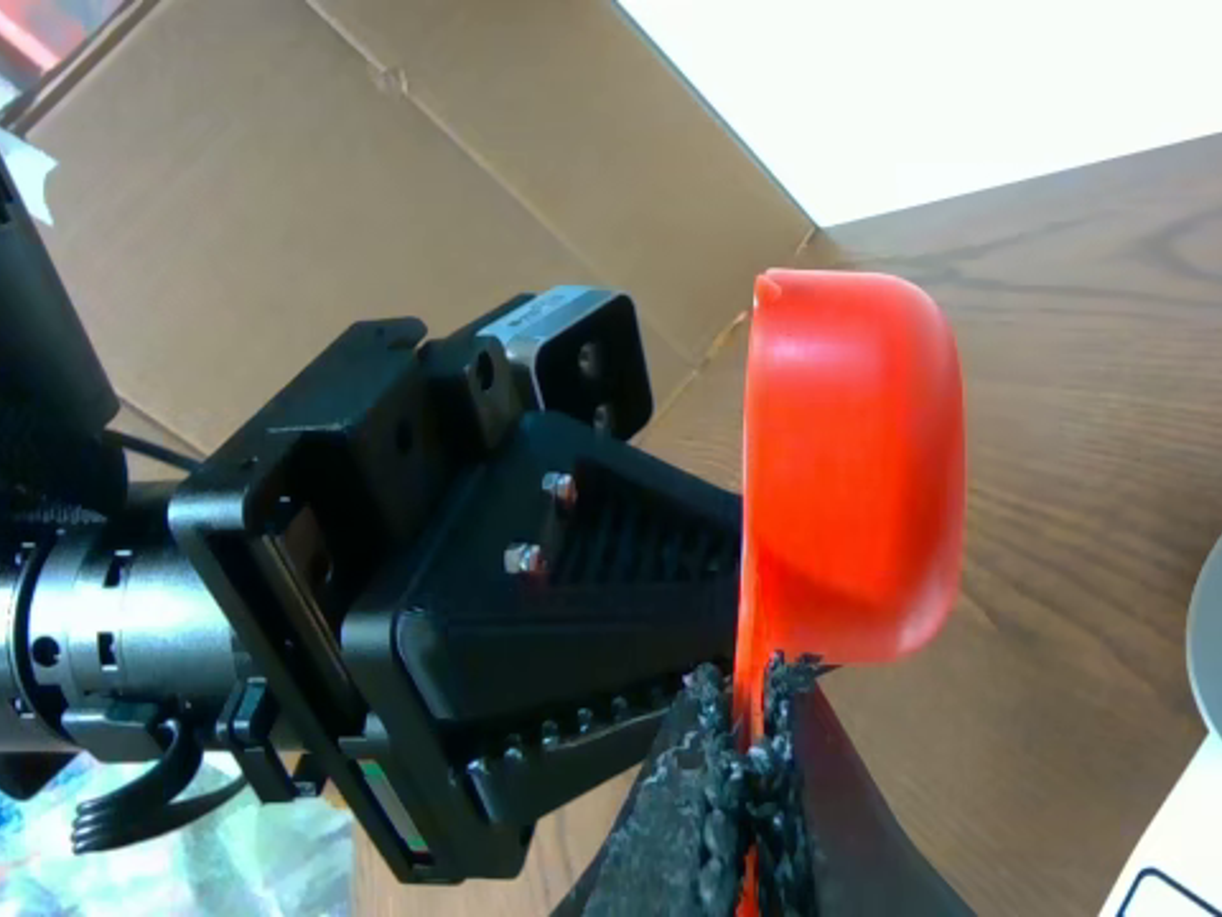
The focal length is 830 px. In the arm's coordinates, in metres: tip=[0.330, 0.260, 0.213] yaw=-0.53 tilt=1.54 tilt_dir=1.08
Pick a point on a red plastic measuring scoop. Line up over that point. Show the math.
Red plastic measuring scoop: at (854, 398)
Spot straight below the gripper: below the image
Offset right in the image ~ 0.035 m
Offset up in the image ~ 0.017 m
Image right, in the arm's axes = (cos(yaw), sin(yaw)) = (cos(-0.53), sin(-0.53)) = (0.863, -0.506)
Image up, in the arm's axes = (-sin(yaw), cos(yaw)) = (0.506, 0.863)
Move = offset right * image right + offset up * image up = 0.035 * (0.863, -0.506) + 0.017 * (0.506, 0.863) = (0.039, -0.003) m
New position = tip + move = (0.330, 0.260) + (0.039, -0.003) = (0.369, 0.257) m
Length of the move = sqrt(0.039**2 + (-0.003)**2) = 0.039 m
Lined up already (within 0.02 m)? 0.039 >= 0.02, so no
